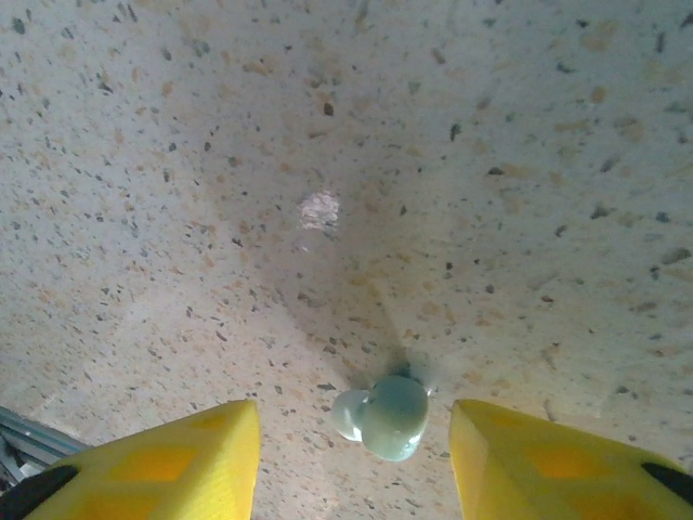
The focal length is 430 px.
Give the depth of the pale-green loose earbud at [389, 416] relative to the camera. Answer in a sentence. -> The distance between the lens and the pale-green loose earbud at [389, 416] is 9.2 cm.
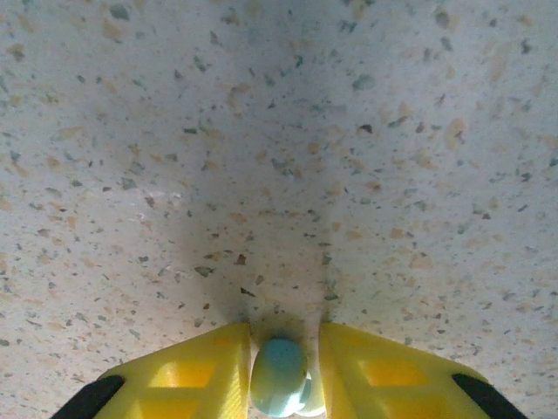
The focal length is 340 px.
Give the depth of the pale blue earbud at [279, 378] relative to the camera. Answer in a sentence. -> The distance between the lens and the pale blue earbud at [279, 378] is 8.6 cm.
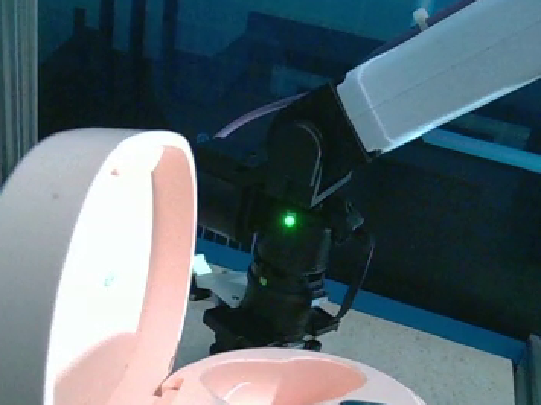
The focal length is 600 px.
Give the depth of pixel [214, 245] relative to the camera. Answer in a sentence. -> The distance between the lens and pixel [214, 245] is 80.0 cm.
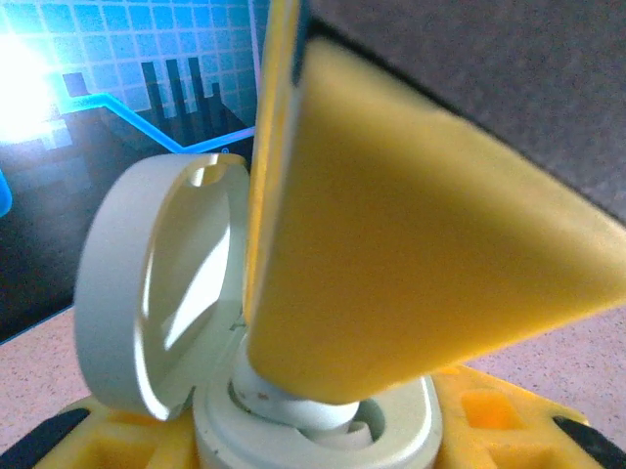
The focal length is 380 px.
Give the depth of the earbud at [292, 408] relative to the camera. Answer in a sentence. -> The distance between the lens and the earbud at [292, 408] is 5.8 cm.
